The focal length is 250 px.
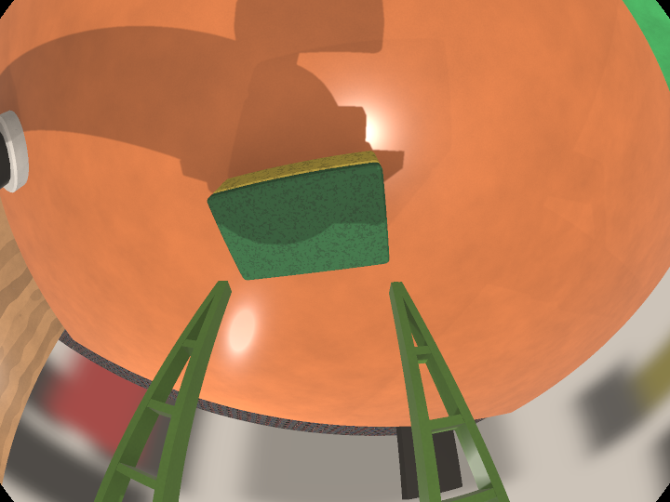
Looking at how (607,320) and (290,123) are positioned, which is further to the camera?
(607,320)

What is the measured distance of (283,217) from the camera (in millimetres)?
120

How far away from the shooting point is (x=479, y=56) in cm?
9.0

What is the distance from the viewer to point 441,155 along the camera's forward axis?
126 millimetres

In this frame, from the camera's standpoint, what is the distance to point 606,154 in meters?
0.107

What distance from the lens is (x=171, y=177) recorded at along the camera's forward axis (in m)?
0.133

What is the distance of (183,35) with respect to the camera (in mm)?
83

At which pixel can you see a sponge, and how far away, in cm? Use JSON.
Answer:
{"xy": [305, 217], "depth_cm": 12.0}

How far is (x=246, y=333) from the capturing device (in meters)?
0.228

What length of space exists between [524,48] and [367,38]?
3.63 inches

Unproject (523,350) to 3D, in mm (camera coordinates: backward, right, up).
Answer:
(-269, 265, -141)

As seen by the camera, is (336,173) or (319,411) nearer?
(336,173)

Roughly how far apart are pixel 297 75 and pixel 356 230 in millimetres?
84

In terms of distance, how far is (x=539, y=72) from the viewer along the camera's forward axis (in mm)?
87

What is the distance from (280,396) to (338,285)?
25.5 centimetres

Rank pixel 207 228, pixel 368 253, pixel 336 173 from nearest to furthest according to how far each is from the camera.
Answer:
pixel 336 173
pixel 368 253
pixel 207 228

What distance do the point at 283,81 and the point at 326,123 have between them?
0.031m

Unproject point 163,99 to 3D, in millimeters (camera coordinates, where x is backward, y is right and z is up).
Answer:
(-104, -98, 86)
